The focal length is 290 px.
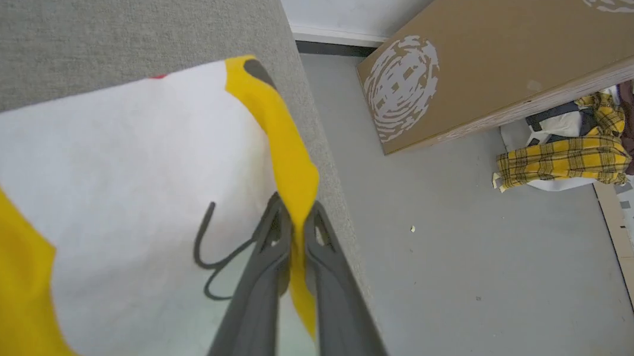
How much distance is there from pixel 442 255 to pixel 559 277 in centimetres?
54.8

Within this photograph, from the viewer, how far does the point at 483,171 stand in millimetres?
898

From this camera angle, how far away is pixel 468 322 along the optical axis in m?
0.723

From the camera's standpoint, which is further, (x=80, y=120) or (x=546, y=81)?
(x=546, y=81)

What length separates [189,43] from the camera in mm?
158

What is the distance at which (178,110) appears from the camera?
0.139 m

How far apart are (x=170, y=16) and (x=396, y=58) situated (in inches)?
22.47

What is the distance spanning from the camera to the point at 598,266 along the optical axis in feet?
3.699

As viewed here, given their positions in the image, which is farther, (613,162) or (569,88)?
(613,162)

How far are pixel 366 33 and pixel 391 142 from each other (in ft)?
0.859

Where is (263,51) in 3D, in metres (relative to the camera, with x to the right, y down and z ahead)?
(-0.037, -0.088, 0.195)

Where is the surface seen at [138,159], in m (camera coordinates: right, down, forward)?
(-0.082, -0.009, 0.128)

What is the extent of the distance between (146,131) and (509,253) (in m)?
1.001

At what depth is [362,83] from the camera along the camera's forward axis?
2.374 feet

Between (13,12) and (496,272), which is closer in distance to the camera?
(13,12)

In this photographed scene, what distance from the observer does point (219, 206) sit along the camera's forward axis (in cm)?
14.4

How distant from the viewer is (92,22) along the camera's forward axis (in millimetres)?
130
